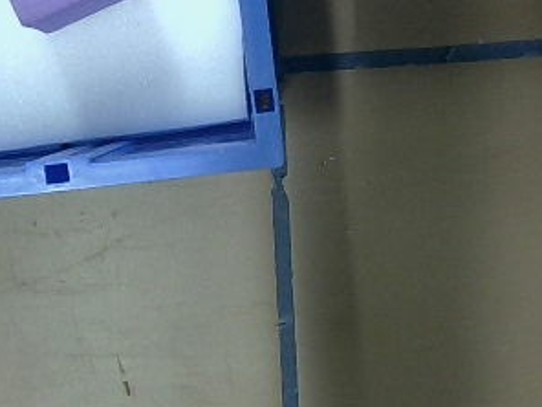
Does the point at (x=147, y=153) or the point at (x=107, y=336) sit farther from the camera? the point at (x=107, y=336)
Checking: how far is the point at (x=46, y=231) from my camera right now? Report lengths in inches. approximately 20.4 inches
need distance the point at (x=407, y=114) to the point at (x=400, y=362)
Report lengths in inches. approximately 6.0 inches
